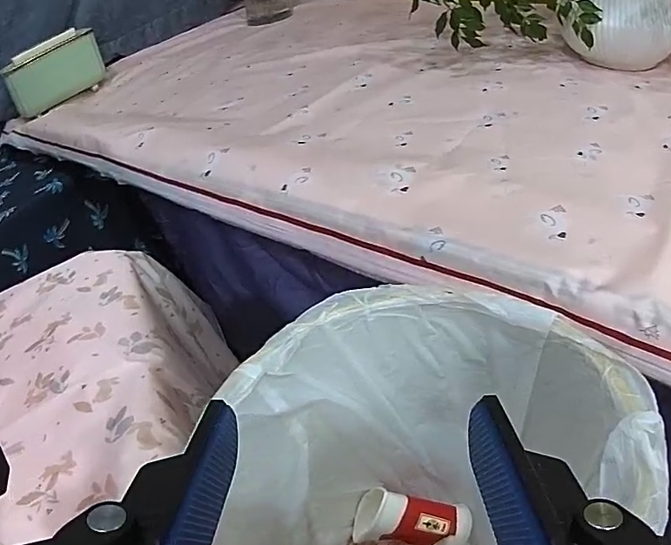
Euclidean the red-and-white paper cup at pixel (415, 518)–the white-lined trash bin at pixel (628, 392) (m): 0.208
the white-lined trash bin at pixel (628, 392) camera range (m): 0.248
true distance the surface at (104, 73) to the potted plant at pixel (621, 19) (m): 0.871
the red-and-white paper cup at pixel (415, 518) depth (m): 0.384
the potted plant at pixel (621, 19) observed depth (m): 0.487
